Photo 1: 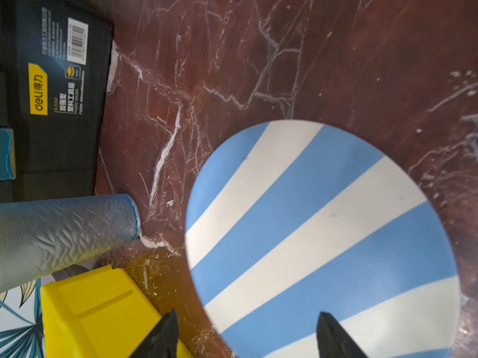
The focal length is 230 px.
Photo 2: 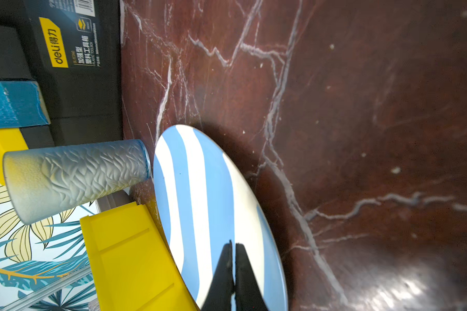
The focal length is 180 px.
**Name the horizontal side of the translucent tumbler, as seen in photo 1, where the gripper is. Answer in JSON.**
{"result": "right"}

